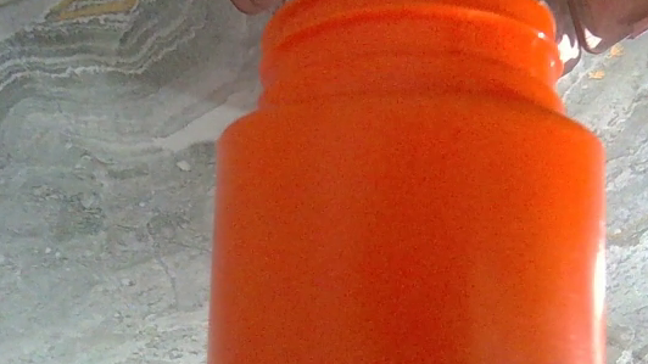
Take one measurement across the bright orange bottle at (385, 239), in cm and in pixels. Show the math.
Physical span ≈ 5.6 cm
Edges: (214, 239), (604, 239)
Span in the image = 604 − 214 = 390 px
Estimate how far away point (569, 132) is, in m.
0.065
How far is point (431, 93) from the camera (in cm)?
6.0
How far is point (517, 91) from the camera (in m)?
0.066
